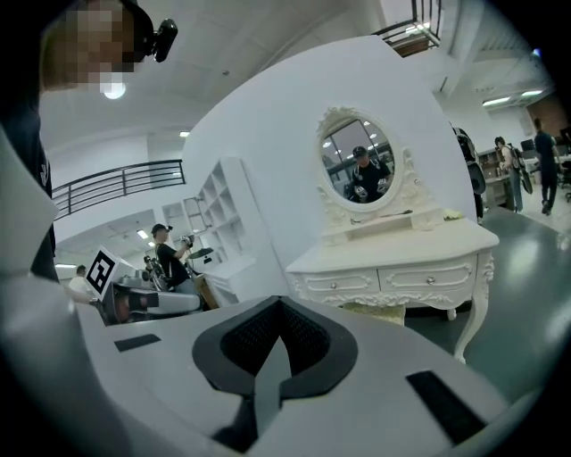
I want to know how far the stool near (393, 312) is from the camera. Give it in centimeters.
Approx. 49.6 centimeters
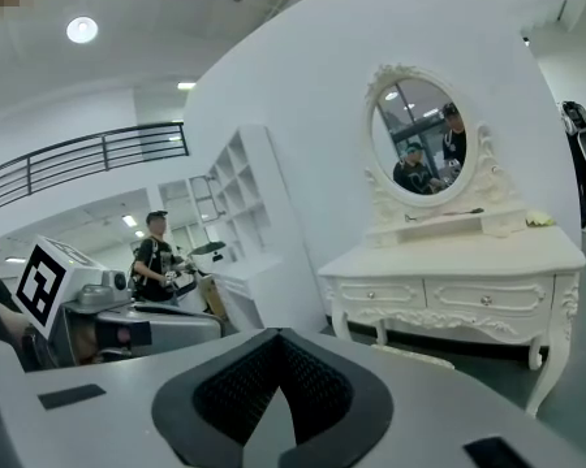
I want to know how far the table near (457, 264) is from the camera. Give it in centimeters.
Approx. 50.6 centimeters
